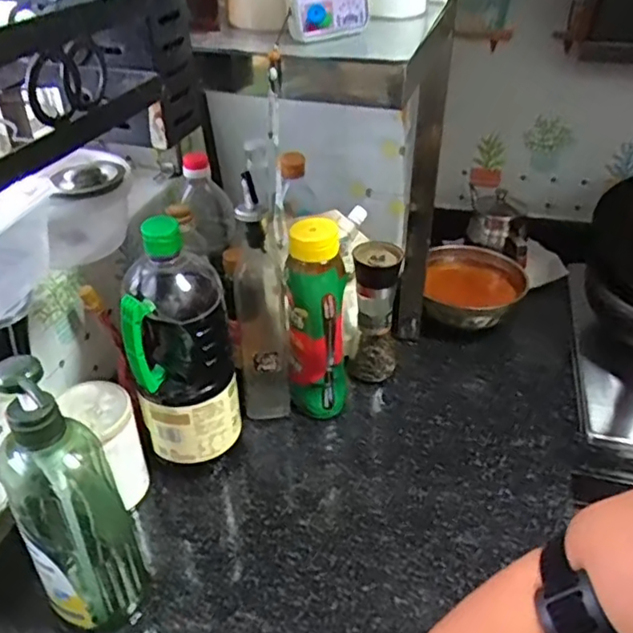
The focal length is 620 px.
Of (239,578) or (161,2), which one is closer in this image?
(161,2)

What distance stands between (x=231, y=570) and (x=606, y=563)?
1.291ft

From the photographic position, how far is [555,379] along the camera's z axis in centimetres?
82.2

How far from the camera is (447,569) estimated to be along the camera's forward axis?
60.1cm

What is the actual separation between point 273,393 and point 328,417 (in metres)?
0.08

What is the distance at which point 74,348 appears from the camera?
0.67m

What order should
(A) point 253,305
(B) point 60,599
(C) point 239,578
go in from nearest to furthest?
(B) point 60,599, (C) point 239,578, (A) point 253,305

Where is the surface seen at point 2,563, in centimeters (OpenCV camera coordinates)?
(-29.0, 22.8, 57.1)

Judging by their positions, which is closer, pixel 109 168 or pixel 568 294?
pixel 109 168

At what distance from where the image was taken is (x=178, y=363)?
0.62 metres

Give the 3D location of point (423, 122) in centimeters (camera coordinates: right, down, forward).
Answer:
(13.0, -23.5, 74.9)

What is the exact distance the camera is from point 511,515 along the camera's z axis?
2.125ft

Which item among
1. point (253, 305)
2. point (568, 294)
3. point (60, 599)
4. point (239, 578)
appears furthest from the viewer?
point (568, 294)

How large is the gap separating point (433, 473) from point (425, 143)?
0.39 meters

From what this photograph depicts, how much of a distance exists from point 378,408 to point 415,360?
4.08 inches

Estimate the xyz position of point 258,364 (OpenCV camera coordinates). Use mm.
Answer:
(-67, 55, 716)

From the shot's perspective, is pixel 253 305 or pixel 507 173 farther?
pixel 507 173

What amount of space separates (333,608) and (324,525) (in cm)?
9.0

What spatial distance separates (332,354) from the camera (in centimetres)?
70.3

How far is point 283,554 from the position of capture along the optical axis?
0.61 metres

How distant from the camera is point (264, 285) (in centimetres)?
71.2

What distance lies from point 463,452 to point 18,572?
0.48 metres

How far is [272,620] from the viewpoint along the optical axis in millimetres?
560
